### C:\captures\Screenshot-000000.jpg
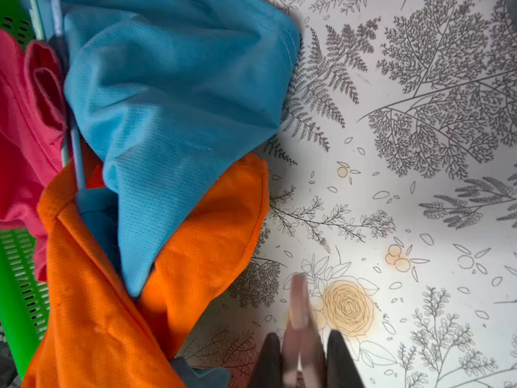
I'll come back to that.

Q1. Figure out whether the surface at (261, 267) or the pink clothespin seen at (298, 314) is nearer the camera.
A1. the pink clothespin seen at (298, 314)

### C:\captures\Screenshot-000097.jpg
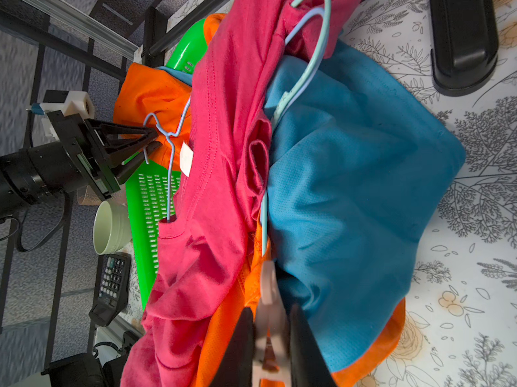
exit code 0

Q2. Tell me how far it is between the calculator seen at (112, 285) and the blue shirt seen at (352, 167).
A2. 621 mm

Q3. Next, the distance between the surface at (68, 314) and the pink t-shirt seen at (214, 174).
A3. 736 mm

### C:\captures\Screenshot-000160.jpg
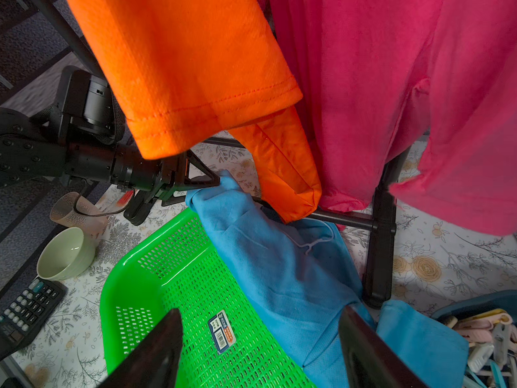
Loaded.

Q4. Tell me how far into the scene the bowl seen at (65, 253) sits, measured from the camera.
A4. 541 mm

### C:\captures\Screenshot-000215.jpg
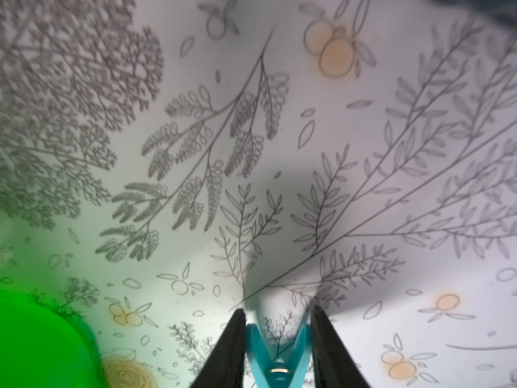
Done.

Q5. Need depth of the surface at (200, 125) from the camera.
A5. 76 mm

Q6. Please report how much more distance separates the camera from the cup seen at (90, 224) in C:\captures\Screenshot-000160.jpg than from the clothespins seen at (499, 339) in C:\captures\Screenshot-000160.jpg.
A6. 288 mm

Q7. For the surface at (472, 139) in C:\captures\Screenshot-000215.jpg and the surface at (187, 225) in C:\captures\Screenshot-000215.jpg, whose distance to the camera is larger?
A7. the surface at (187, 225) in C:\captures\Screenshot-000215.jpg

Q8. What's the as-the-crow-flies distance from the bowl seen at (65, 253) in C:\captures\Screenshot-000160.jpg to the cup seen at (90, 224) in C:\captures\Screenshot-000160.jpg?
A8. 84 mm

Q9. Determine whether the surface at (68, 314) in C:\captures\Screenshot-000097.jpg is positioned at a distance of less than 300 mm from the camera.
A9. no

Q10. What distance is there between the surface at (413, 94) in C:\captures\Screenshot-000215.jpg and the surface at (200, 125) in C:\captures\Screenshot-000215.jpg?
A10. 68 mm

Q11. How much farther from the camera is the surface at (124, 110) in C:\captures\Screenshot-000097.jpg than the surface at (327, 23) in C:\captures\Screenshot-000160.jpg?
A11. 116 mm

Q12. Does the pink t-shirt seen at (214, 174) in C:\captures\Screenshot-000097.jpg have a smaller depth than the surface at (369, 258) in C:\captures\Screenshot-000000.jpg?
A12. yes

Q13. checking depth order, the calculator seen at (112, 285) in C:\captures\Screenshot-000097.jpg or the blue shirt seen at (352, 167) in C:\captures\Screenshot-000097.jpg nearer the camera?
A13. the blue shirt

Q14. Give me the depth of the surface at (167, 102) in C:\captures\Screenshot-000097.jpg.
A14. 315 mm

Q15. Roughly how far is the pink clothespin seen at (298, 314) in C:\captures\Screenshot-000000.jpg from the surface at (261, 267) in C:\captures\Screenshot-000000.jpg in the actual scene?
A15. 160 mm

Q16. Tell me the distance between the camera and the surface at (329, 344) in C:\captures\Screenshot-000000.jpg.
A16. 85 mm

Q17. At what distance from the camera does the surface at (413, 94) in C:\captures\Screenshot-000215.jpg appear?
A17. 61 mm

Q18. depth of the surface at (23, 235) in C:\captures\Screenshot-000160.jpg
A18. 574 mm

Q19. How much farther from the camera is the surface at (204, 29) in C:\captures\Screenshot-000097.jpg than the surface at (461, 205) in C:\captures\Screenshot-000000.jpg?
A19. 129 mm

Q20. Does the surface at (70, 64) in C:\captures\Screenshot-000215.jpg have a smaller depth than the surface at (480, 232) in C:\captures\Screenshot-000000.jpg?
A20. yes

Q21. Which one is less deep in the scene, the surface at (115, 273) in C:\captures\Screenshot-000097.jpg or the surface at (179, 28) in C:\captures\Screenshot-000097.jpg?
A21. the surface at (179, 28) in C:\captures\Screenshot-000097.jpg

